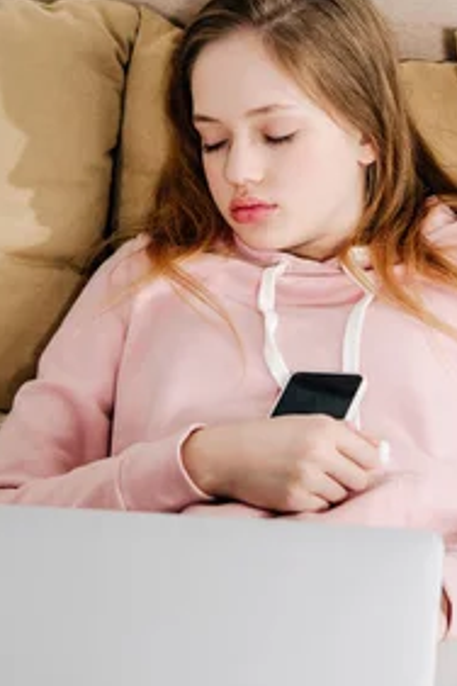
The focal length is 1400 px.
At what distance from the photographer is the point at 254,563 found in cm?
82

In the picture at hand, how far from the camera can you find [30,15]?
1502mm

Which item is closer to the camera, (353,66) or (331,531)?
(331,531)

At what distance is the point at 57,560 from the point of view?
0.84 m

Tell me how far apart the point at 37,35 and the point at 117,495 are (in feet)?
1.91

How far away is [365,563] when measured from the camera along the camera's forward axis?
0.81 metres

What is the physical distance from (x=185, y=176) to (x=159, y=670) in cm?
68

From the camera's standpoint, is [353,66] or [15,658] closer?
[15,658]

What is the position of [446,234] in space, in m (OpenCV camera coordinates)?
(0.21, -0.10, 1.33)

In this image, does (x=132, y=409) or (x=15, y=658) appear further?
(x=132, y=409)

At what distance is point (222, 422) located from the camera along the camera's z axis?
1213 mm

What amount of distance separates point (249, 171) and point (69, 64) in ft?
1.09

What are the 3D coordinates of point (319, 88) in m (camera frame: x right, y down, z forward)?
(0.08, -0.24, 1.29)

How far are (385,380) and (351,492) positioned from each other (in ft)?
0.47

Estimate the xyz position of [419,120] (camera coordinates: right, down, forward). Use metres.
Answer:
(0.20, -0.24, 1.47)

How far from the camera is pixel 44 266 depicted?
1.45m

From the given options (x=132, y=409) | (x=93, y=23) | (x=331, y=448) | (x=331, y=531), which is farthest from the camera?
(x=93, y=23)

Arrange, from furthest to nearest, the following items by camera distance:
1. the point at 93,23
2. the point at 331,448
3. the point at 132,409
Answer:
1. the point at 93,23
2. the point at 132,409
3. the point at 331,448

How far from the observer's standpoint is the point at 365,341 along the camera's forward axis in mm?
1232

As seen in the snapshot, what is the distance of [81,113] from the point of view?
1.48 metres

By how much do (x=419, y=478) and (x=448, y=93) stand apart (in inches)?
20.4

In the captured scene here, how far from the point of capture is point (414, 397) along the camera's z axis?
1197 millimetres

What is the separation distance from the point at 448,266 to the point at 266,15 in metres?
0.29
